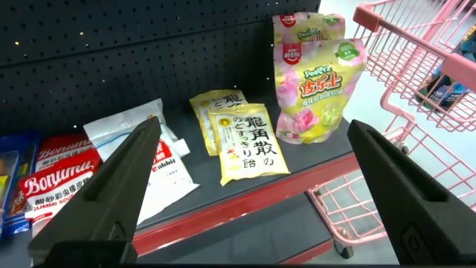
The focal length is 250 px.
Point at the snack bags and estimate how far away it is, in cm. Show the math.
Location: (245, 138)
Edges: (217, 146), (275, 136)
Size in the image = sqrt((275 - 217)^2 + (146 - 136)^2) = 59 px
Real size: about 12.2 cm
Depth = focal length * real size / size in the image = 250 * 12.2 / 59 = 51.7 cm
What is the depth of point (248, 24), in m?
0.54
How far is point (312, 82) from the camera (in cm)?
44.4
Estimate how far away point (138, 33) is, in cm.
46.7
